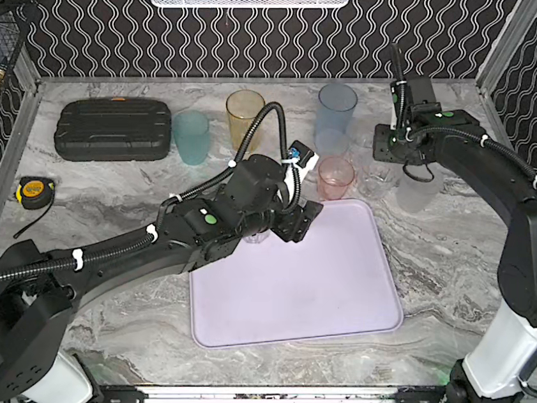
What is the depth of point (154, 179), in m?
1.047
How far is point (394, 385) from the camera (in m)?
0.791
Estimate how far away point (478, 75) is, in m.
1.249
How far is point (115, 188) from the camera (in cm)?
103.3
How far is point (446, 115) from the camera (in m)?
0.698
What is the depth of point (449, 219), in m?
0.981
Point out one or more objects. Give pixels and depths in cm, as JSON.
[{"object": "black plastic tool case", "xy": [89, 129], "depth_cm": 104.0}]
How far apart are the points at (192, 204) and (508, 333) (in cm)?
41.4
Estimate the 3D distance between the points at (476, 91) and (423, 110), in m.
0.586
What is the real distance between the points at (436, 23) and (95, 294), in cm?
99.6
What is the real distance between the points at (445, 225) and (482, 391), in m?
0.387
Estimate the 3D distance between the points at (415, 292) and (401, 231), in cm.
12.4
